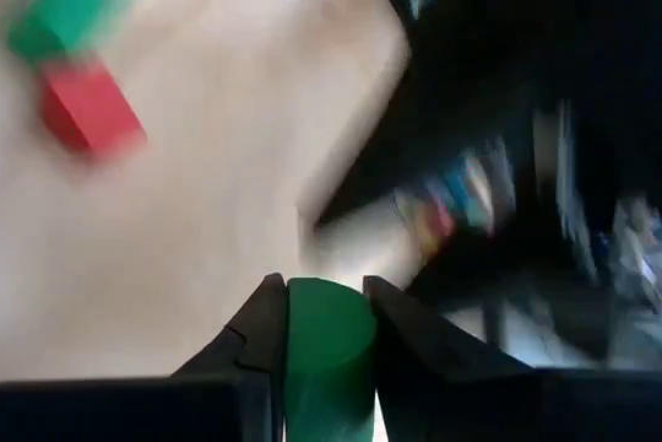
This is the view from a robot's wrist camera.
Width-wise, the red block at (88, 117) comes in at 3.5 cm.
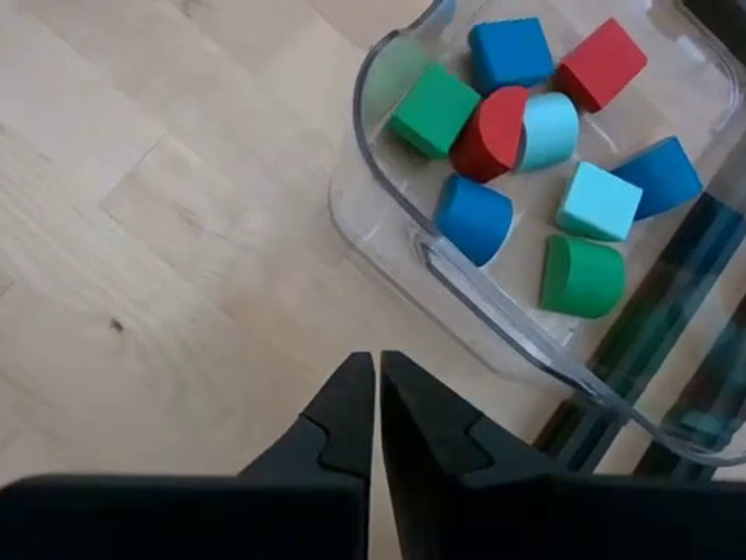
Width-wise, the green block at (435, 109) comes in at 2.9 cm.
